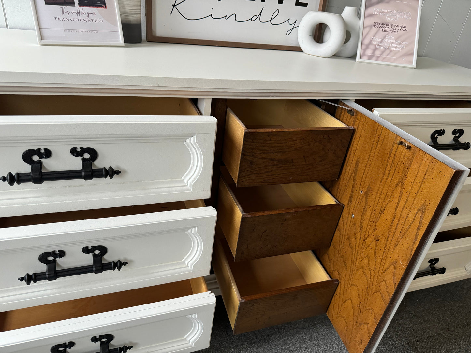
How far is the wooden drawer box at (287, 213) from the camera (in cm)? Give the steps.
Edge pixels: (216, 210), (342, 210)
Actual size: about 31.1 cm
Apparent size = 342 - 216 = 126 px
Focal length: about 310 px
Depth = focal length * actual size / apparent size = 310 * 31.1 / 126 = 76.5 cm
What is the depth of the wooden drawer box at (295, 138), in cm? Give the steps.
Edge pixels: (223, 141), (349, 141)
Actual size: about 27.8 cm
Apparent size = 349 - 223 = 126 px
Depth = focal length * actual size / apparent size = 310 * 27.8 / 126 = 68.4 cm
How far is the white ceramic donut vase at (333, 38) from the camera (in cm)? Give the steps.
Edge pixels: (297, 34), (346, 34)
Actual size: about 14.4 cm
Apparent size = 346 - 297 = 49 px
Depth = focal length * actual size / apparent size = 310 * 14.4 / 49 = 91.1 cm
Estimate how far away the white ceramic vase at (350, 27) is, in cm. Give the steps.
Edge pixels: (345, 6), (345, 57)
Actual size: about 15.8 cm
Apparent size = 57 - 6 = 51 px
Depth = focal length * actual size / apparent size = 310 * 15.8 / 51 = 96.0 cm
